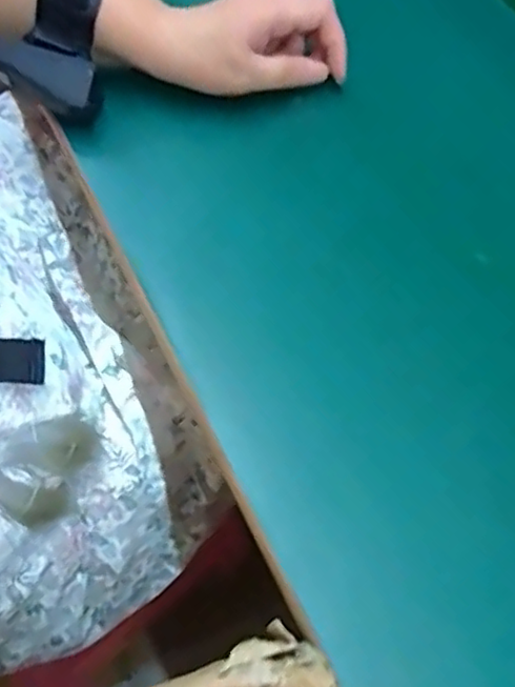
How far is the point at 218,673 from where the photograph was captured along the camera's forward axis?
266mm

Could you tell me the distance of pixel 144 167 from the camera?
1.497 ft

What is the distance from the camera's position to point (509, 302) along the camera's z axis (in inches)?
17.94

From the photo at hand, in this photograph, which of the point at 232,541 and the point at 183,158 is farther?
the point at 232,541

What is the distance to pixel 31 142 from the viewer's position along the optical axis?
1.803 ft

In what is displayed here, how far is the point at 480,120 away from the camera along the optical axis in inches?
19.50

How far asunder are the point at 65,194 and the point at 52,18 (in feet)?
0.504

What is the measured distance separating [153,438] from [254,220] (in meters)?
0.168

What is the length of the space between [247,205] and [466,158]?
0.516 ft

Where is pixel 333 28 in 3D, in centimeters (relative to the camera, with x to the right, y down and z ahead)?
(4.9, -20.1, 44.8)

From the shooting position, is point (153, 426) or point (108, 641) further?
point (108, 641)

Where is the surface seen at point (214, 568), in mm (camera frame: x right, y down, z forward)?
(-64, 338, 1006)

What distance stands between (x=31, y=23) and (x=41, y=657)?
16.51 inches

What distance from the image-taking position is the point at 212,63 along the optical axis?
0.435 metres

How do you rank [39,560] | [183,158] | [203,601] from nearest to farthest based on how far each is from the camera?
[39,560] < [183,158] < [203,601]

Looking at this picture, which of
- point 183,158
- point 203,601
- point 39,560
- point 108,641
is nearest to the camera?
point 39,560

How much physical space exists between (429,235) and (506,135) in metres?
0.090

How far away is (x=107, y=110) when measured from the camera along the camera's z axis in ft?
1.470

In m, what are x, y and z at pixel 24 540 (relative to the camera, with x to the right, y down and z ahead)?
(-0.136, 0.115, 0.392)

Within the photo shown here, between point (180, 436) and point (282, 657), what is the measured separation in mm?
237

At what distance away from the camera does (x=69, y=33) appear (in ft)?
1.383

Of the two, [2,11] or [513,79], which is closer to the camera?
[2,11]

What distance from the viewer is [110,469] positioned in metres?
0.463
